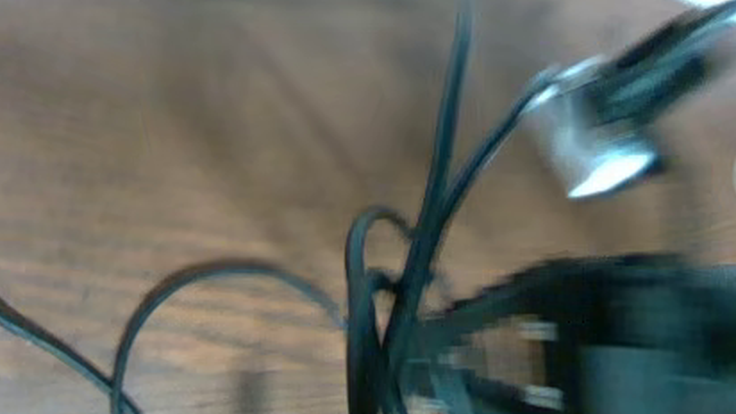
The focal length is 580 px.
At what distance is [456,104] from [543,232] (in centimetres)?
11.4

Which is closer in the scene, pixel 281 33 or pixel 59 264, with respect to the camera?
pixel 59 264

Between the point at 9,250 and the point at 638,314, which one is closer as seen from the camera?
the point at 638,314

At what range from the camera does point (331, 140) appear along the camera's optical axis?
359 millimetres

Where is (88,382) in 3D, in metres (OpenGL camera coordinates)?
(-0.131, -0.083, -0.267)

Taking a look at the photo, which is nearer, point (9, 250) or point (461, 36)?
point (9, 250)

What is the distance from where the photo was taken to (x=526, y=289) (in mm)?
179

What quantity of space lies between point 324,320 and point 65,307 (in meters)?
0.133

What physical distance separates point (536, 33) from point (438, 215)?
194 millimetres

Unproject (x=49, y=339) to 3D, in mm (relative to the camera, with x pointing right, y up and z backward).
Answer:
(-147, -62, -263)

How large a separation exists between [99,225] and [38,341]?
0.199ft

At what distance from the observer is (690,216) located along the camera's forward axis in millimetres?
518

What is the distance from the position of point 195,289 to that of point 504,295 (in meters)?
0.176

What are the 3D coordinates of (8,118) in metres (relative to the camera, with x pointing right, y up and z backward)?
(-0.170, 0.042, -0.278)

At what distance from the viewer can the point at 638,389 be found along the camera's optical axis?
0.145 m

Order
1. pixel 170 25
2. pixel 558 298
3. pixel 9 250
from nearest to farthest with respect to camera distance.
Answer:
pixel 558 298 → pixel 9 250 → pixel 170 25

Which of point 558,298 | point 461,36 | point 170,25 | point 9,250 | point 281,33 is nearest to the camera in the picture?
point 558,298

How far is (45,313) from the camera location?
0.265 m

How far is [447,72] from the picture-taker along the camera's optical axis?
41.7cm

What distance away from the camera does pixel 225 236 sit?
1.030 feet

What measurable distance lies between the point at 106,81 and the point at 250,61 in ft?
0.266

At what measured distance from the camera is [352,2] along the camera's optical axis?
391 millimetres

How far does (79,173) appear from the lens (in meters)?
0.287
